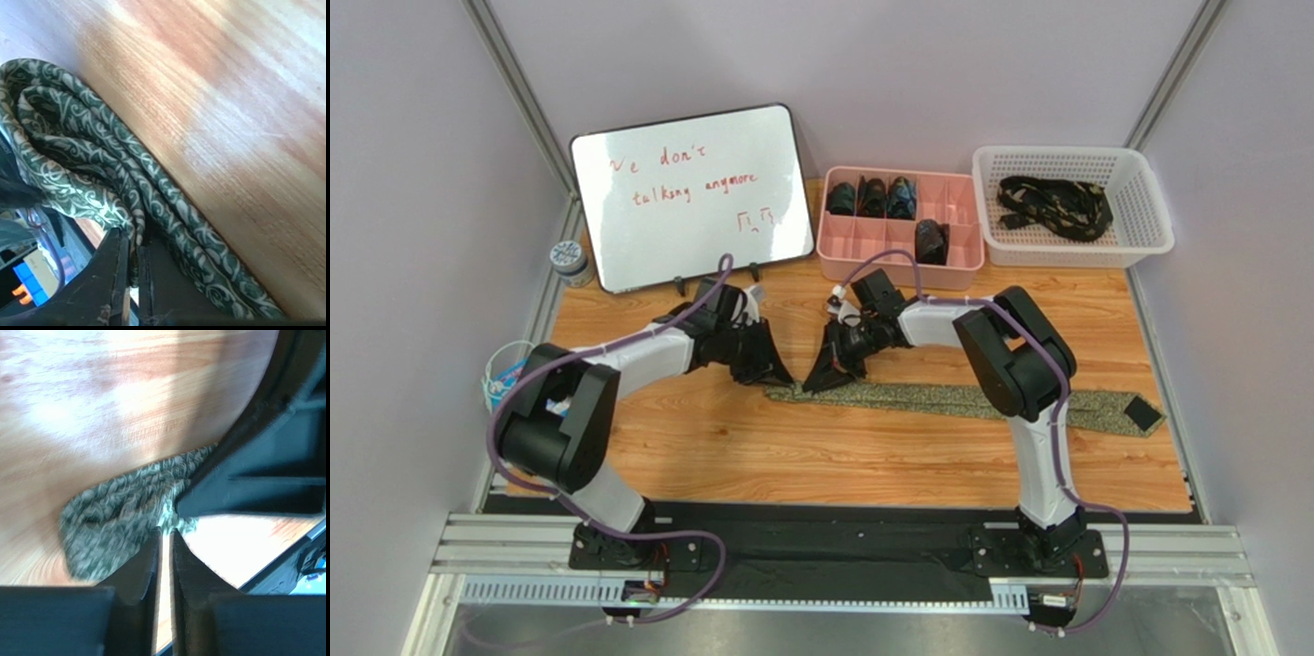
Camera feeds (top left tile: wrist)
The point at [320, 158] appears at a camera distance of 0.075 m.
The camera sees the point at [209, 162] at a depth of 0.109 m.
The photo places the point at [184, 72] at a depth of 0.096 m.
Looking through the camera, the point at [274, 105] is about 0.077 m away.
